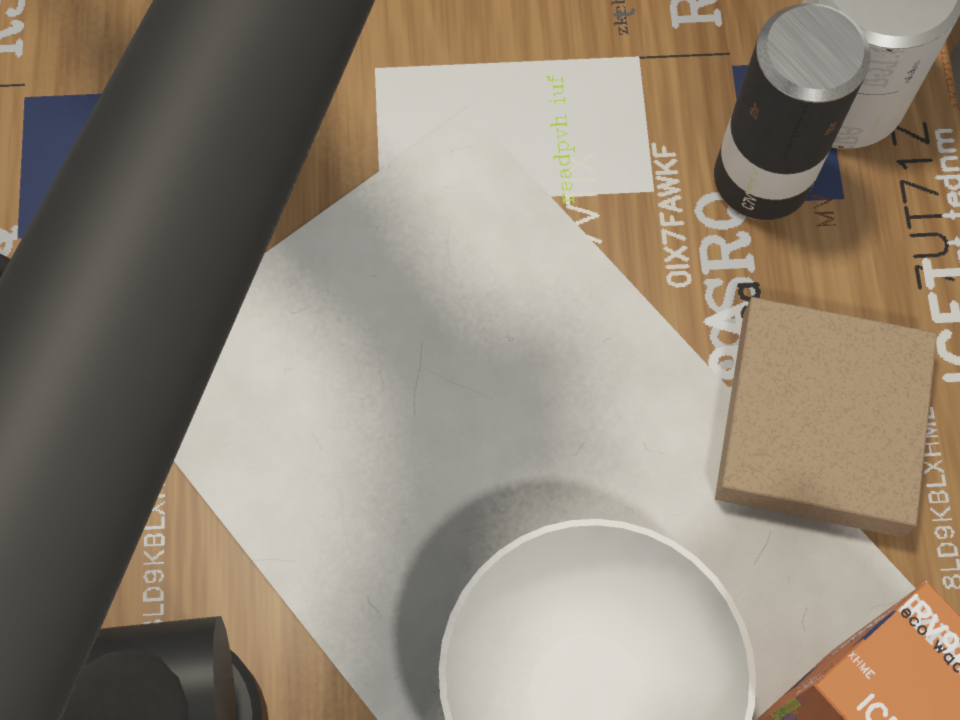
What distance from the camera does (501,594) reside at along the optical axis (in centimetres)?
71.6

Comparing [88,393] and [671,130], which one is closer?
[88,393]

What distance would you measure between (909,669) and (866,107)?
0.33m

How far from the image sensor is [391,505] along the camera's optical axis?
761 mm

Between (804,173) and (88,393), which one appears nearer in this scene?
(88,393)

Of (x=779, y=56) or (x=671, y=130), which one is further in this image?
(x=671, y=130)

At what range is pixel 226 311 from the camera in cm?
34.2

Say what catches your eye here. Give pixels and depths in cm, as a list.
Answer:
- can [790, 109]: 71.0 cm

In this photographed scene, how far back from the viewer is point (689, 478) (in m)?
0.77

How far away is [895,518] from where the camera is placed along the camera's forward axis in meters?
0.74

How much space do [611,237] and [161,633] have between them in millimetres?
331

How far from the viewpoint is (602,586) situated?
2.403 ft

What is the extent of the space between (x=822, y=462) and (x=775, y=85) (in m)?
0.18

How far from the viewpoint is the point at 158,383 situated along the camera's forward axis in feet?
1.05

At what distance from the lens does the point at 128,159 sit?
1.104 feet

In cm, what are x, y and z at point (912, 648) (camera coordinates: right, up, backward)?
(16.5, -11.0, -58.0)

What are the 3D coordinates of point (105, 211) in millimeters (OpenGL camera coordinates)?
(-81, 32, -329)

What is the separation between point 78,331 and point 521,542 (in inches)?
15.96
